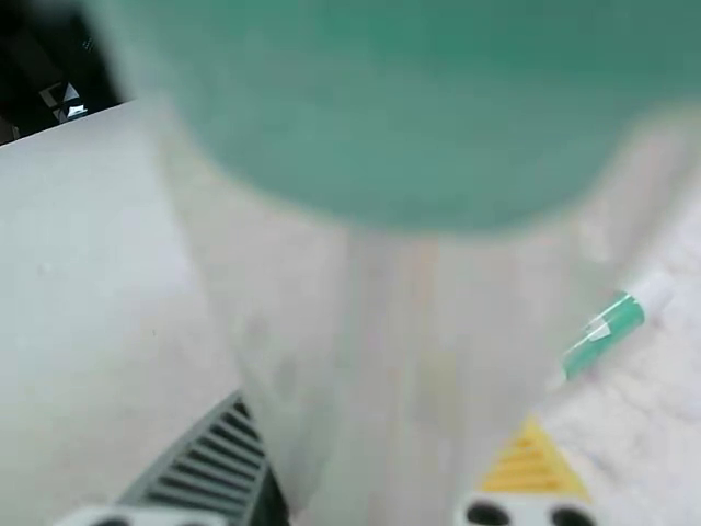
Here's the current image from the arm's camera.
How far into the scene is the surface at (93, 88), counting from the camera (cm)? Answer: 53.2
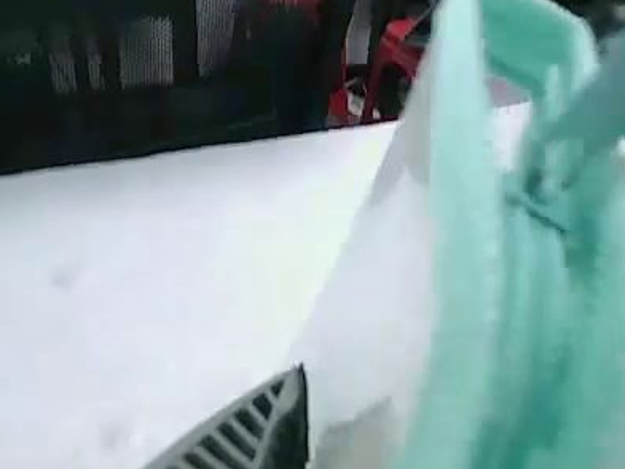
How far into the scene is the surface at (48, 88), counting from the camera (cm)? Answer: 54.5
